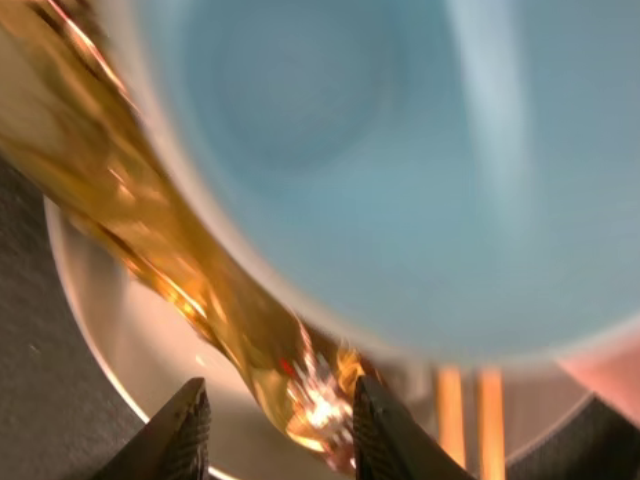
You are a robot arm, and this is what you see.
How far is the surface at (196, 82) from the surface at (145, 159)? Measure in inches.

Roughly 0.9 in

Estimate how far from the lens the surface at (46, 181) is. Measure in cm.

Roughly 10.3 cm

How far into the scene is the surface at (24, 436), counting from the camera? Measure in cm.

Roughly 12.0 cm

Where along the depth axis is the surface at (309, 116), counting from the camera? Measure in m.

Roughly 0.124 m

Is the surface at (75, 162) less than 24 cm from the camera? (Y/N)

Y

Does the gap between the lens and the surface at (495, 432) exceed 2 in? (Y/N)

Y

